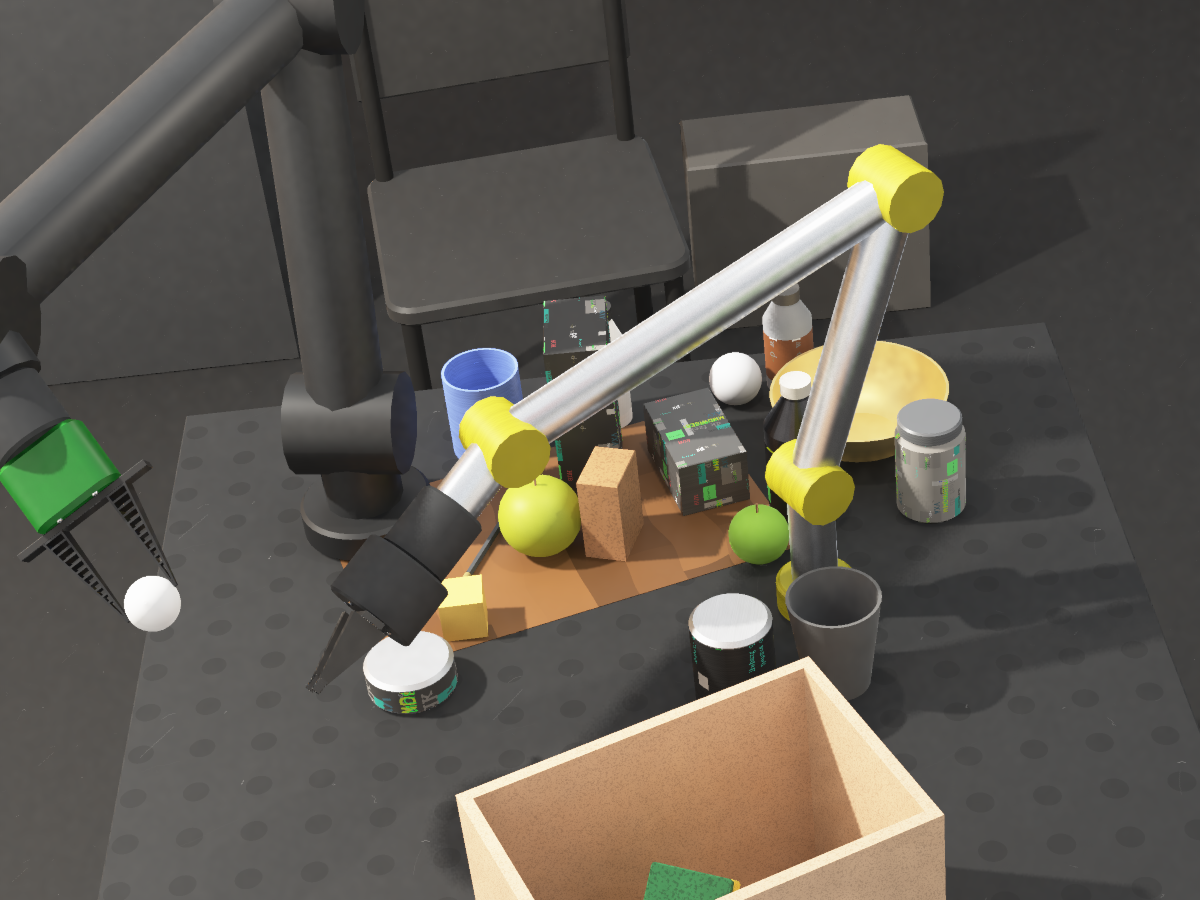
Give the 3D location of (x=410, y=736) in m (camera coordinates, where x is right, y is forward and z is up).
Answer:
(-0.173, 2.076, -0.262)

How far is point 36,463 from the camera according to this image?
1741 mm

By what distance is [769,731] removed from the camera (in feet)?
5.867

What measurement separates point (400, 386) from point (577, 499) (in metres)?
0.208

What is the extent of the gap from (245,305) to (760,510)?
188.4 centimetres

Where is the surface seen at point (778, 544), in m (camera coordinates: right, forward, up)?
(0.173, 2.196, -0.091)

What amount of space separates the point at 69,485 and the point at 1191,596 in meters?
1.948

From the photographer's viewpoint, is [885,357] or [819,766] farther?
[885,357]

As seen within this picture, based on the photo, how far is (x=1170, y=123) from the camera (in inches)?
170.48

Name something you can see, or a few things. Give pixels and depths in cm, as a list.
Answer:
- jar [930, 461]: 219.8 cm
- ball [152, 603]: 172.3 cm

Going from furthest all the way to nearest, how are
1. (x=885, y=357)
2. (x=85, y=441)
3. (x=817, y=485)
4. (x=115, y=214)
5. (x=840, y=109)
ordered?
(x=840, y=109), (x=885, y=357), (x=817, y=485), (x=115, y=214), (x=85, y=441)

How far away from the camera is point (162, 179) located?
1.917 meters

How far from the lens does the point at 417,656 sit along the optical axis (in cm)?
211.1

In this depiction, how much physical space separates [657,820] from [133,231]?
227.9 centimetres

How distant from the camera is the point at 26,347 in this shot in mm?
1770

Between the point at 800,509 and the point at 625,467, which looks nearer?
the point at 800,509

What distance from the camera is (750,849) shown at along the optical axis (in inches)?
72.85

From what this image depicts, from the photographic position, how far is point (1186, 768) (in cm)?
194.4
